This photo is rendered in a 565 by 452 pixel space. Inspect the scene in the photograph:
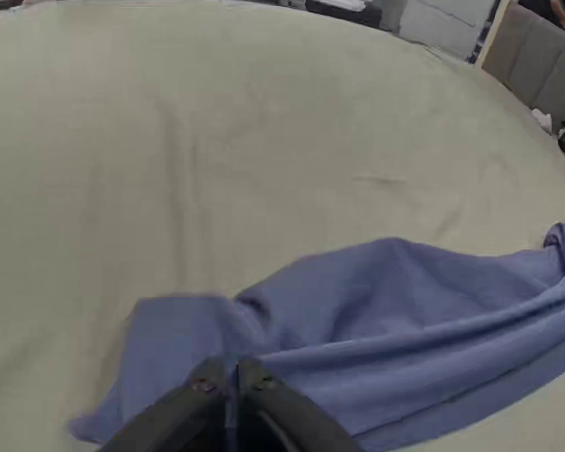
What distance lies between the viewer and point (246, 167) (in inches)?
11.12

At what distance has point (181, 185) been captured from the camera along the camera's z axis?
248mm

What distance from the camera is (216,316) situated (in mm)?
165

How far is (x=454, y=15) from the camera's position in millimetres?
2550

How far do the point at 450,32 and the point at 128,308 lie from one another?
3.777 metres

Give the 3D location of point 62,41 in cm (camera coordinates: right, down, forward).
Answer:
(-37.7, -33.8, 41.1)

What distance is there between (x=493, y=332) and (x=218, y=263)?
0.680 feet

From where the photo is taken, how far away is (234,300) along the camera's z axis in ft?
0.629

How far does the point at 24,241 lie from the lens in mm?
174

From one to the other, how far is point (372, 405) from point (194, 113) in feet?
1.021

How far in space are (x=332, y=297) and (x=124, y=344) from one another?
0.412 ft

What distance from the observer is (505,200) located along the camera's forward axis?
1.269ft

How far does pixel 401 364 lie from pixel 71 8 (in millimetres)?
941

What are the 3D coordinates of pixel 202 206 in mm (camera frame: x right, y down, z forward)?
(-61, -15, 239)

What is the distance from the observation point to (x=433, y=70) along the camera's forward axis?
2.454ft

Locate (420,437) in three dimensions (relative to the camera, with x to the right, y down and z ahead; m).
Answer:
(0.085, 0.120, 0.150)

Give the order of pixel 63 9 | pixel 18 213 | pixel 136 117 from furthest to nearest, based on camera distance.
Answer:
pixel 63 9, pixel 136 117, pixel 18 213

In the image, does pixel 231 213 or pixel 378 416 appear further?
pixel 231 213

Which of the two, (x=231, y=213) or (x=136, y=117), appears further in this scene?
(x=136, y=117)

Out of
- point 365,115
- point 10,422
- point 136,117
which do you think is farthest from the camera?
point 365,115

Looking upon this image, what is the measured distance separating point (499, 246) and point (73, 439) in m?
0.410

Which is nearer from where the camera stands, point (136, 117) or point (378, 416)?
point (378, 416)

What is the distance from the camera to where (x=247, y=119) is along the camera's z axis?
0.337 metres
